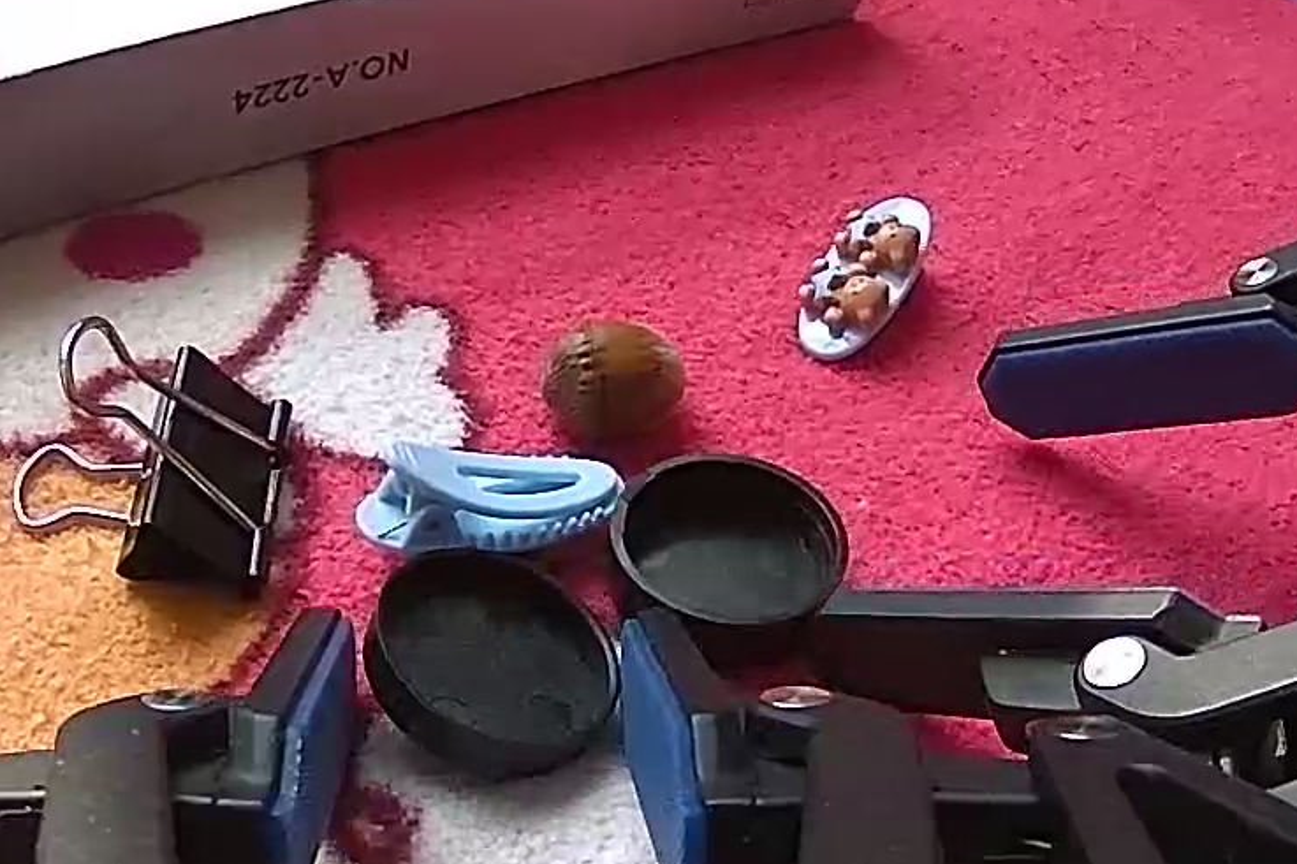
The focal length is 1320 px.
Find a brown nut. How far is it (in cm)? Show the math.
Pixel: (613, 379)
Edges: (552, 423), (672, 343)
Size in the image = sqrt((672 - 552)**2 + (423 - 343)**2) = 144 px
Actual size ~ 2.3 cm
Depth = focal length * actual size / size in the image = 1320 * 2.3 / 144 = 21.1 cm
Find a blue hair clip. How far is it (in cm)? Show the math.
Pixel: (490, 493)
Edges: (370, 494), (608, 522)
Size in the image = sqrt((608 - 370)**2 + (522 - 494)**2) = 240 px
Actual size ~ 3.4 cm
Depth = focal length * actual size / size in the image = 1320 * 3.4 / 240 = 18.7 cm
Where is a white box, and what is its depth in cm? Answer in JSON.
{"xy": [226, 97], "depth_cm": 24.1}
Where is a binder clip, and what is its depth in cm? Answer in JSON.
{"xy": [199, 493], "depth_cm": 17.9}
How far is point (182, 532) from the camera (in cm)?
17.4
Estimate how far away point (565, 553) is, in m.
0.188
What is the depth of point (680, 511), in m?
0.185
